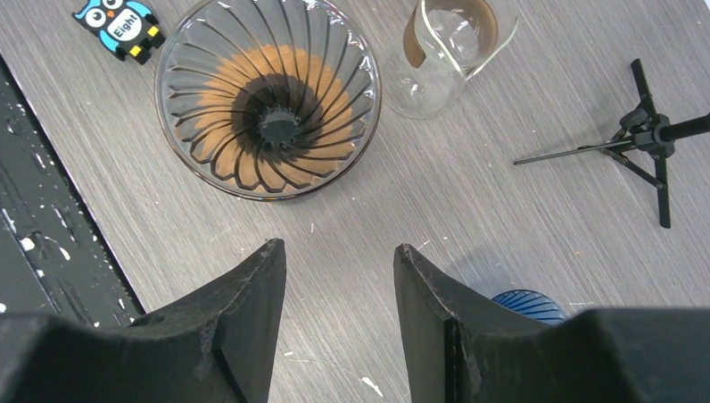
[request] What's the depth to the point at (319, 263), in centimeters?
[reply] 38.3 cm
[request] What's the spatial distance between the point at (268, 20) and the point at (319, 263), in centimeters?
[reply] 23.7 cm
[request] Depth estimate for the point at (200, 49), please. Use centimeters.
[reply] 19.8 cm
